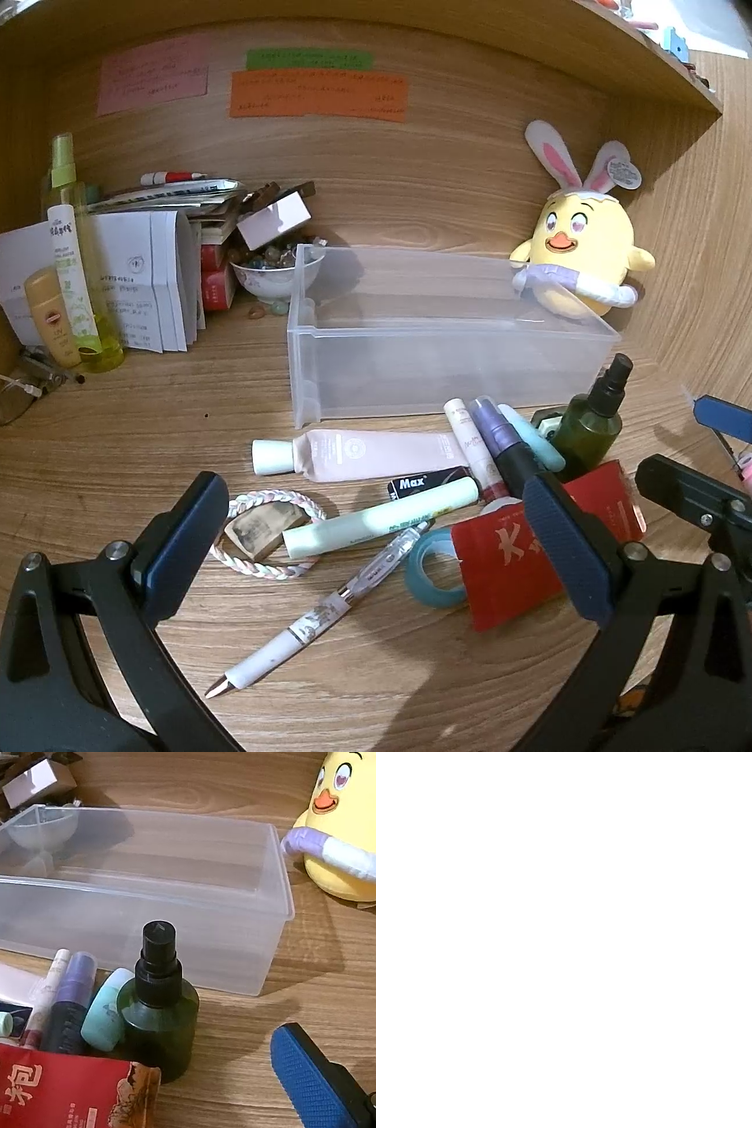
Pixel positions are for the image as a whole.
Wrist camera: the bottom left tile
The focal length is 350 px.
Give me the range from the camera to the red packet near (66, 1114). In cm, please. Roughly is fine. 13 cm.
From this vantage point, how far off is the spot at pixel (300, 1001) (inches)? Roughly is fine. 10 in.
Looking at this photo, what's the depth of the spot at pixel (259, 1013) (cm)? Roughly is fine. 24 cm.
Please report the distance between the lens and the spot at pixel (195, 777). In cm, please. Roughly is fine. 42 cm.
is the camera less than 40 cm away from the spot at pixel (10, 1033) Yes.
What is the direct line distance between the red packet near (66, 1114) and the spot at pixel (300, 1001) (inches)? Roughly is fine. 7 in.
